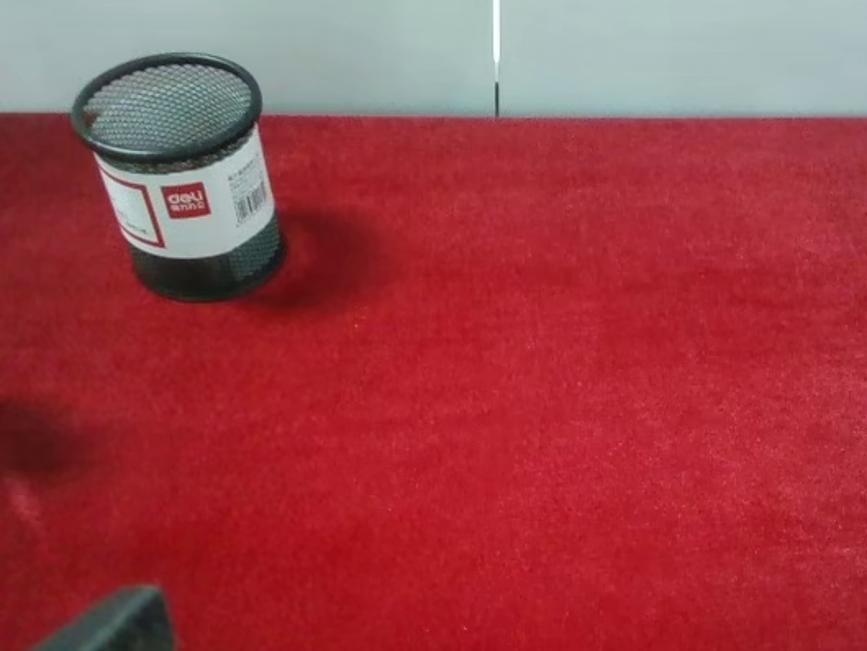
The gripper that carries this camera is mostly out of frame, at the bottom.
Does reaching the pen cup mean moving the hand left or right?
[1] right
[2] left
2
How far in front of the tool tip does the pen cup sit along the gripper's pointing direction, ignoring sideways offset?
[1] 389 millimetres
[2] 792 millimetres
1
